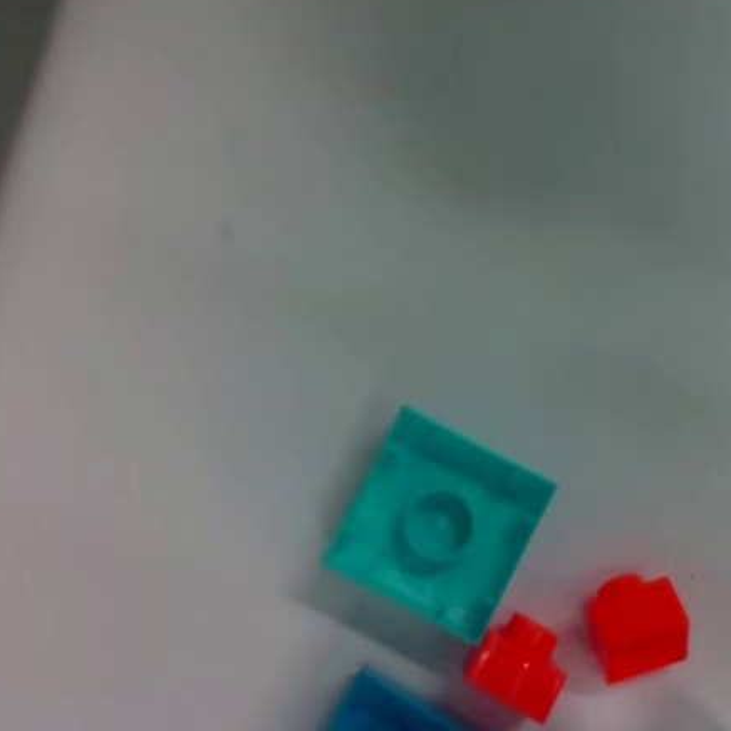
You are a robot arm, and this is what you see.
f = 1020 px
In camera coordinates, the small green block at (x=440, y=525) has a depth of 0.188 m.
To grasp the small green block at (x=440, y=525), the gripper must open about 0.031 m.
